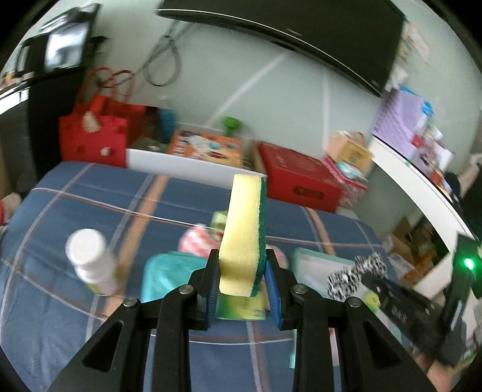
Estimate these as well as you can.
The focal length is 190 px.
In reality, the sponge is 0.03 m wide.
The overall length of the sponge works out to 0.09 m.
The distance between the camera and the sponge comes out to 0.11 m.
